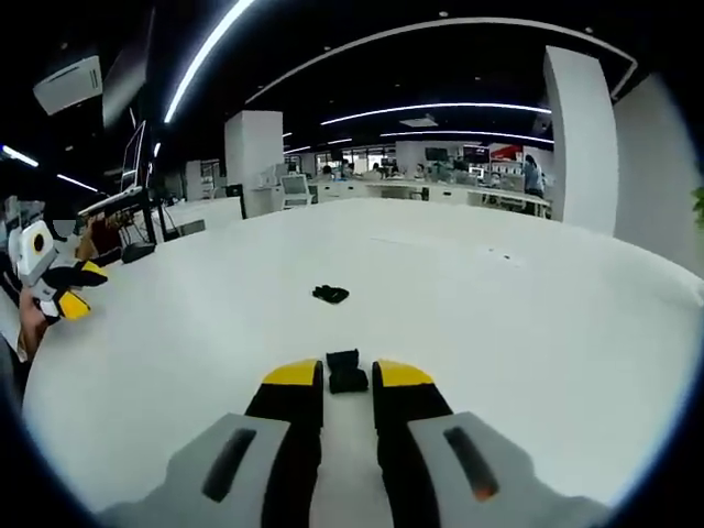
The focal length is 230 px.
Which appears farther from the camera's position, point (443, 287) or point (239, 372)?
point (443, 287)

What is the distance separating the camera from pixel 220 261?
31.6 cm

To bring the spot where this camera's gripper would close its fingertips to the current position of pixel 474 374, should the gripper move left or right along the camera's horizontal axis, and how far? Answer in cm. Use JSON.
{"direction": "right", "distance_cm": 6.0}

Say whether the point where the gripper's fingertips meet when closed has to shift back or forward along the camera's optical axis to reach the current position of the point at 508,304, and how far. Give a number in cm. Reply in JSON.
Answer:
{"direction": "forward", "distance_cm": 4.3}

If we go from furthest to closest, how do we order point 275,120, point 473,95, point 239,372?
point 275,120 → point 473,95 → point 239,372

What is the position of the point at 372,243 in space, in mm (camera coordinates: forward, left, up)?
(358, -33, 30)

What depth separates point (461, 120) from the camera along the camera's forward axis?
4.152 metres

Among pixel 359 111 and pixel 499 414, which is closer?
pixel 499 414

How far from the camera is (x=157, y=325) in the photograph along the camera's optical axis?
6.18 inches

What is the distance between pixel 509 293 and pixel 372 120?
5.722 metres

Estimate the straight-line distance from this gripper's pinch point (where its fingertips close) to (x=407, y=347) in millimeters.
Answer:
28

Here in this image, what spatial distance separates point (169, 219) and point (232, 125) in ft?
12.840

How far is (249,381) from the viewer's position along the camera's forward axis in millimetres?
114

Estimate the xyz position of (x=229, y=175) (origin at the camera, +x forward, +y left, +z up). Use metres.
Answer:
(4.478, 2.765, 1.980)

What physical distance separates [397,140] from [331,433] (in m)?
5.826

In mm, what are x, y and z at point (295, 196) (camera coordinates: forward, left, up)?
(3320, 840, 997)

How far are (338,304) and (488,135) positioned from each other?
573.6cm

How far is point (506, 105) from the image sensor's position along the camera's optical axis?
9.510 feet

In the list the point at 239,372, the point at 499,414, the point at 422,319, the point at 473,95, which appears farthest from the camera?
the point at 473,95

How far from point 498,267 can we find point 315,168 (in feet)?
19.184

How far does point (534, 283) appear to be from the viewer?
20.0 cm

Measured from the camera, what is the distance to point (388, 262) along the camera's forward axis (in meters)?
0.280

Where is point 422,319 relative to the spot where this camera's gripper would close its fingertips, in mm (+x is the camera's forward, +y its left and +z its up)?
(39, -43, 12)

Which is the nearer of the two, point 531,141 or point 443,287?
point 443,287

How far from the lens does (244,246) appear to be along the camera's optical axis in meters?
0.384

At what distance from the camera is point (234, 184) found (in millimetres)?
4423

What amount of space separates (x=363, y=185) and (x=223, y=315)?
2883 mm
